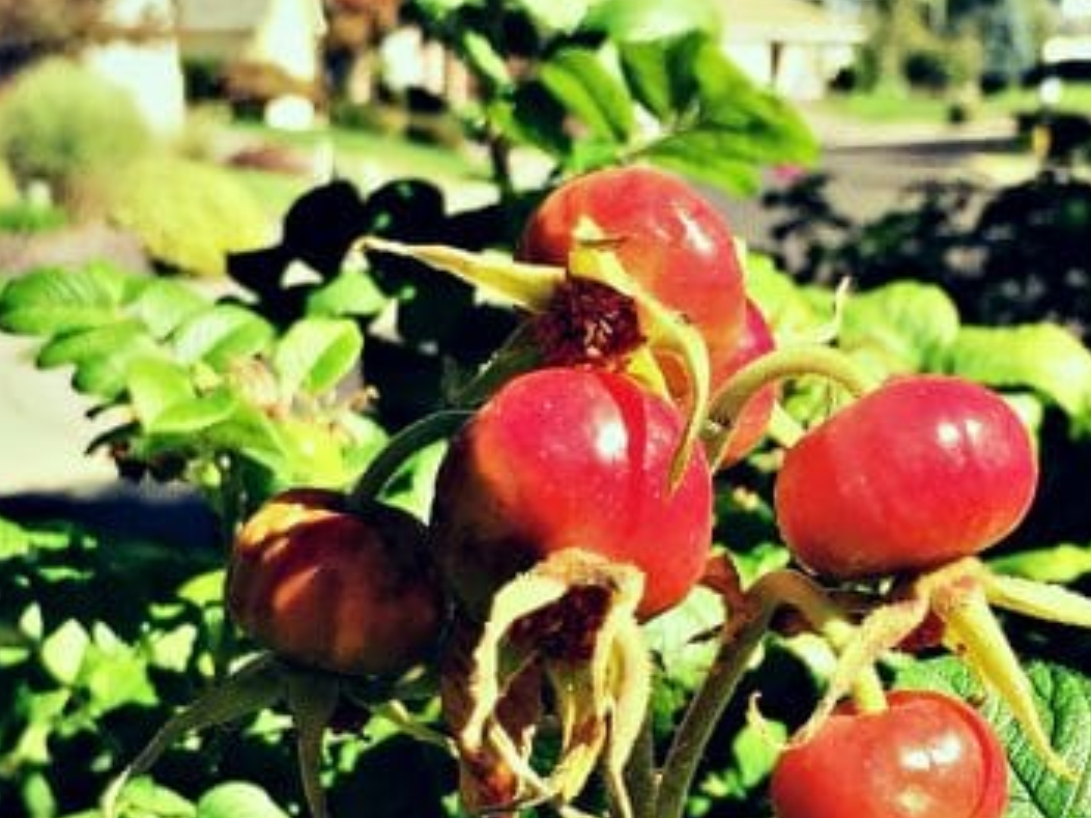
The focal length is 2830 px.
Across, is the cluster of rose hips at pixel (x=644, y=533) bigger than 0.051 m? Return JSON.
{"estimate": true}

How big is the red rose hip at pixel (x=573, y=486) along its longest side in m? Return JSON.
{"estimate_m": 0.023}

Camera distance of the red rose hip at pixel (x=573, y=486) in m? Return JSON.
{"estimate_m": 0.235}

